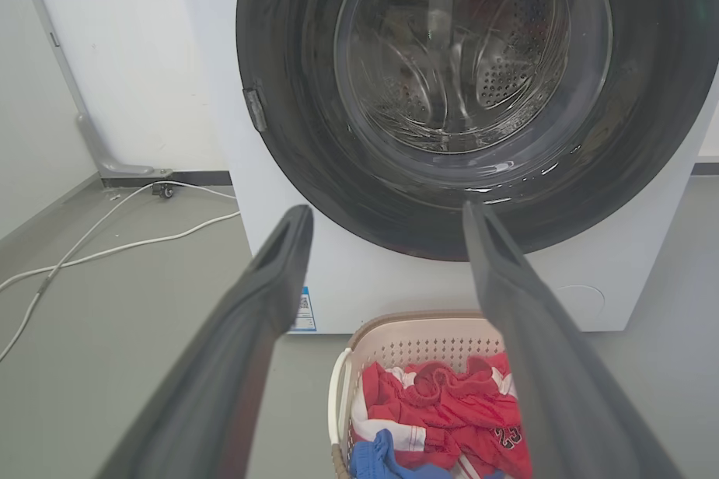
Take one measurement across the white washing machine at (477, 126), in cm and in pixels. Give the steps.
Real size ≈ 59.5 cm
Opposite edges: (219, 126), (706, 126)
Size in pixels = 706 − 219 = 487 px
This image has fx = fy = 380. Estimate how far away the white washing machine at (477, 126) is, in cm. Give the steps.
Depth = focal length × real size / size in pixels = 380 × 59.5 / 487 = 46.4 cm
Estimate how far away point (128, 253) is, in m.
0.933
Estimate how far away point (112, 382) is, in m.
0.631
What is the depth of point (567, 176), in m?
0.460
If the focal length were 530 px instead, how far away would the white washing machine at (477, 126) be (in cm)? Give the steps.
Depth = focal length × real size / size in pixels = 530 × 59.5 / 487 = 64.8 cm
